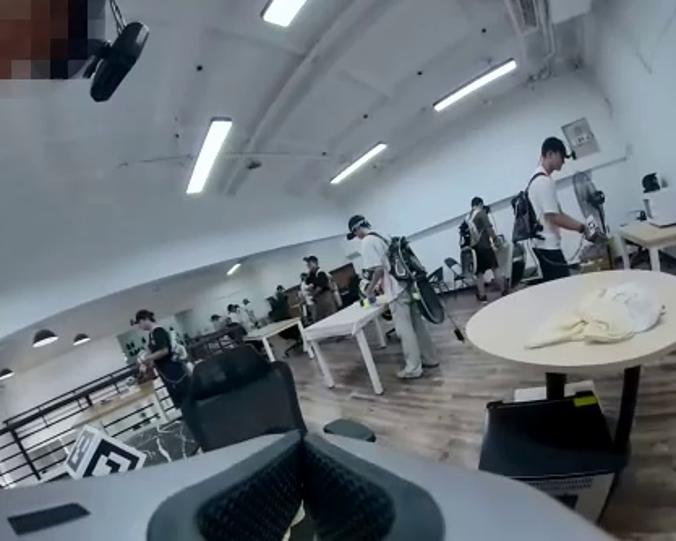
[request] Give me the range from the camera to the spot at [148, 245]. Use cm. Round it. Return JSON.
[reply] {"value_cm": 357}
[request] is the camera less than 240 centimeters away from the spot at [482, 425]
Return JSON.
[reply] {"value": true}
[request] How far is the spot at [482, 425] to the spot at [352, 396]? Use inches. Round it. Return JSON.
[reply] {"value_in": 63}
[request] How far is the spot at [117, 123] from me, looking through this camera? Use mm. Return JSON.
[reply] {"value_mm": 2228}
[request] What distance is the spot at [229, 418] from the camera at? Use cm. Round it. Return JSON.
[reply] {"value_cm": 93}
